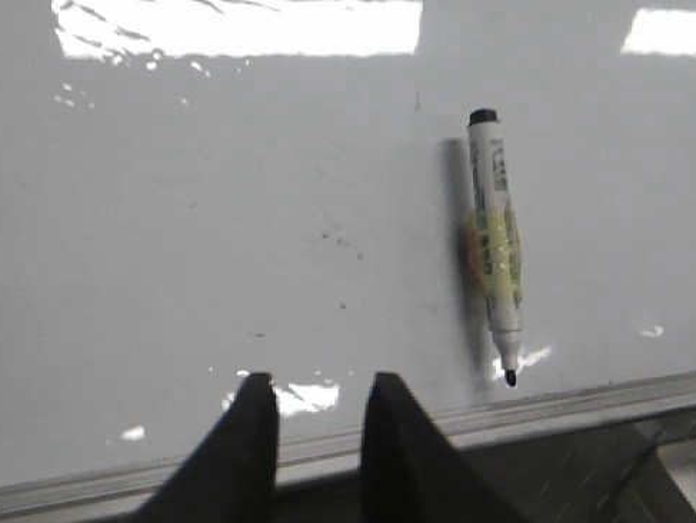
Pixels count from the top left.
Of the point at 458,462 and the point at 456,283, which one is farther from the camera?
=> The point at 456,283.
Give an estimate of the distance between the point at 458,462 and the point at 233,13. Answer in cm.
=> Approx. 27.9 cm.
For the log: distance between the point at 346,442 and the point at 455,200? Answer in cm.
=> Approx. 12.9 cm.
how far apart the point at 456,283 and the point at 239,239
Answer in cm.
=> Approx. 11.2 cm.
